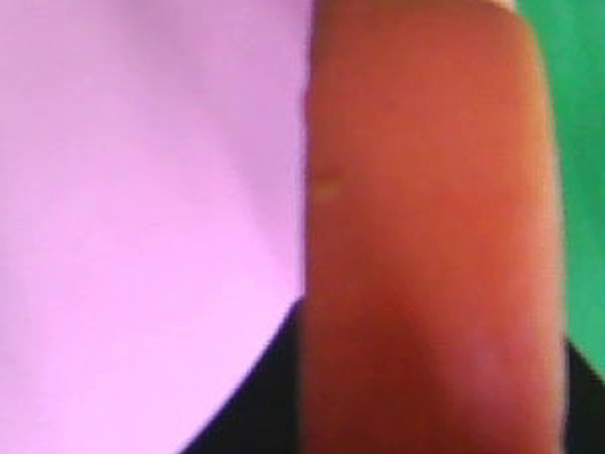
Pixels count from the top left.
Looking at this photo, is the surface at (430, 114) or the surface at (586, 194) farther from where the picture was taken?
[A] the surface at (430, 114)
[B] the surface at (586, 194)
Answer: B
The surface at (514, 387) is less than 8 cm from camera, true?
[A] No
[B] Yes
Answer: B
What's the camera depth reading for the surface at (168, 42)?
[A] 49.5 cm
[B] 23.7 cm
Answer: B
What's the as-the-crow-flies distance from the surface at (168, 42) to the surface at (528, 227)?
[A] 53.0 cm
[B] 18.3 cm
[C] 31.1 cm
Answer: B
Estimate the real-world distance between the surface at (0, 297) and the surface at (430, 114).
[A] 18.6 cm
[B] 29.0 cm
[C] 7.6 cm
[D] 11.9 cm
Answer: A
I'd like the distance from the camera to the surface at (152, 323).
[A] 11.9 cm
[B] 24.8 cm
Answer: B
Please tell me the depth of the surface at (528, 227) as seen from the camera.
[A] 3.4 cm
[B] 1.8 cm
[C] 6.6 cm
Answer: C
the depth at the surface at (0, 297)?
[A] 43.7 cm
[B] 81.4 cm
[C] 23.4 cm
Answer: C
